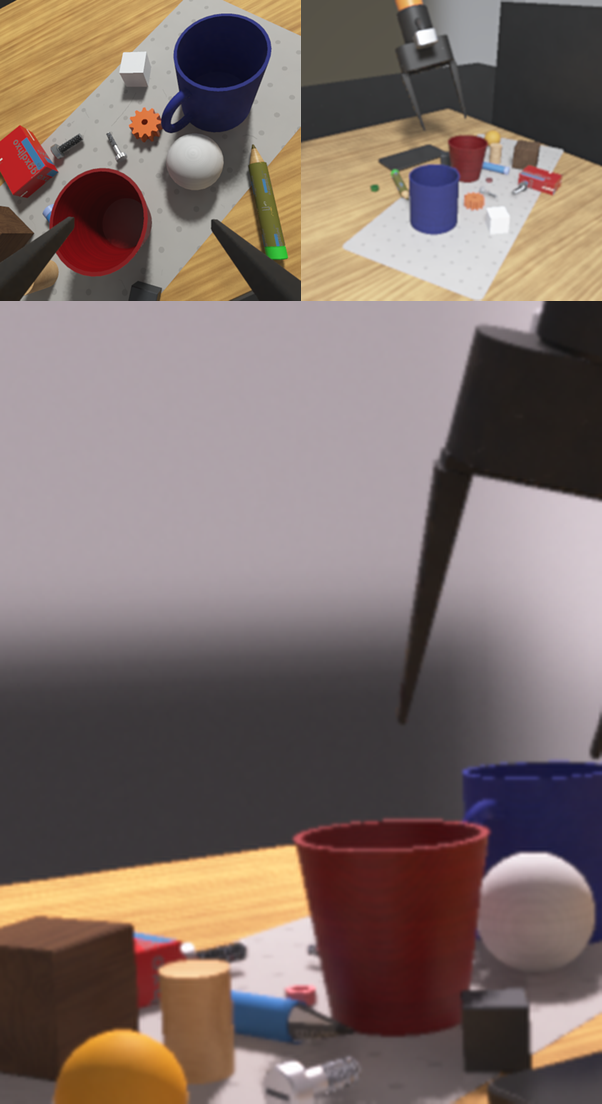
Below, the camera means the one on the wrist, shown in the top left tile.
**Question:** Report the depth value at the mug @ (218, 65). Measure in cm.
**Answer:** 28.9 cm

**Question:** Report the depth value at the marker @ (266, 207). Measure in cm.
**Answer:** 22.8 cm

**Question:** Report the depth value at the bolt @ (116, 149). Measure in cm.
**Answer:** 28.8 cm

**Question:** Report the depth value at the cup @ (101, 221). Measure in cm.
**Answer:** 26.9 cm

**Question:** Report the depth value at the cube @ (135, 69). Measure in cm.
**Answer:** 29.5 cm

**Question:** Report the depth value at the ball @ (194, 161). Measure in cm.
**Answer:** 21.8 cm

**Question:** Can you measure the gear @ (147, 129) to the cup @ (101, 221)? Measure in cm.
**Answer:** 11.6 cm

**Question:** Between the marker @ (266, 207) and the cube @ (135, 69), what's the distance? Measure in cm.
**Answer:** 21.0 cm

